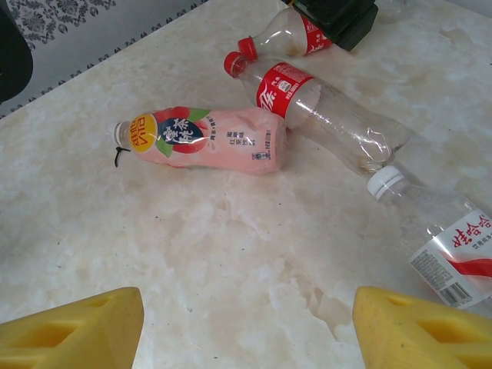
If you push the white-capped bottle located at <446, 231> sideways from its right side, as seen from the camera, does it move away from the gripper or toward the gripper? Toward the gripper.
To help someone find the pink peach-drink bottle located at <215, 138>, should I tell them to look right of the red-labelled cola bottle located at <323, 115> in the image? No.
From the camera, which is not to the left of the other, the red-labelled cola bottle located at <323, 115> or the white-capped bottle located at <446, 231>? The white-capped bottle.
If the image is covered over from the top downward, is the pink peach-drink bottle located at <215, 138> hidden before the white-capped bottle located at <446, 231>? Yes.
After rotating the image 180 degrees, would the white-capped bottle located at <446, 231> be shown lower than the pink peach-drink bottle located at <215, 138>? No.
